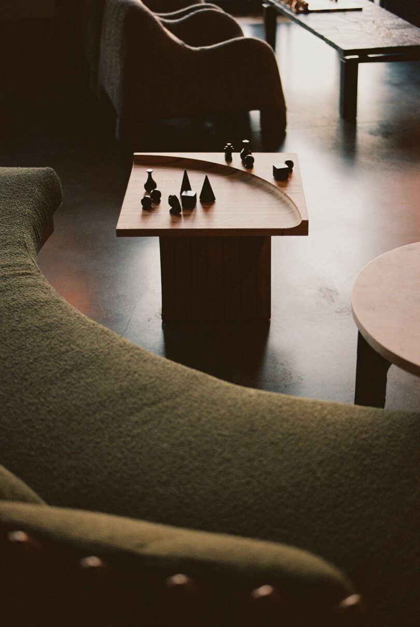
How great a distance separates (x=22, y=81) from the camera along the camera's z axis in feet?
22.4

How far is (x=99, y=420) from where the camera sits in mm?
1563

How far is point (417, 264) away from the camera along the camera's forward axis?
2.17 m

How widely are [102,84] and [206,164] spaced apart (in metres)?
2.79

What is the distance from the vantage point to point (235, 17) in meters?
8.92

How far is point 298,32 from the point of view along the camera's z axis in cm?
838

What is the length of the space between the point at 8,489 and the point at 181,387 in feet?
2.08

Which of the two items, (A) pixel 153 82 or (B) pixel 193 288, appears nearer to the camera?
(B) pixel 193 288

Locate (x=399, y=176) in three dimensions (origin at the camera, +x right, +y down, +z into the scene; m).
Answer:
(1.24, -0.90, 4.39)

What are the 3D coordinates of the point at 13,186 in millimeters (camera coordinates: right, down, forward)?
(-819, -528, 2785)

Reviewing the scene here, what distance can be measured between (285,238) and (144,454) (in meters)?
2.42

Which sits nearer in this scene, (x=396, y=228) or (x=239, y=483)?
(x=239, y=483)

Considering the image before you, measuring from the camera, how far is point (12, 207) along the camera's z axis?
2621mm

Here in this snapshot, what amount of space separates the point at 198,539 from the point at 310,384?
1.70 m

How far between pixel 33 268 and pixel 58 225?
1.71 m

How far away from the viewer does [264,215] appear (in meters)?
2.69

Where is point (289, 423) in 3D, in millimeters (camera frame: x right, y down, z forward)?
(186, 257, 1559)

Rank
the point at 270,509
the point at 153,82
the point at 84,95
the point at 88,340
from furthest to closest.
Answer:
the point at 84,95 > the point at 153,82 > the point at 88,340 > the point at 270,509

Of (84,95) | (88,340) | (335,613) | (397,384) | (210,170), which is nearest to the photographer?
(335,613)

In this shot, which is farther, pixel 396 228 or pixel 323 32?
pixel 323 32

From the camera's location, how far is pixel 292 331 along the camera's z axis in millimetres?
2873

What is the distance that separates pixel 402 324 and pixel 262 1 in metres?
8.76

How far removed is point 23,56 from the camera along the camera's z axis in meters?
7.73
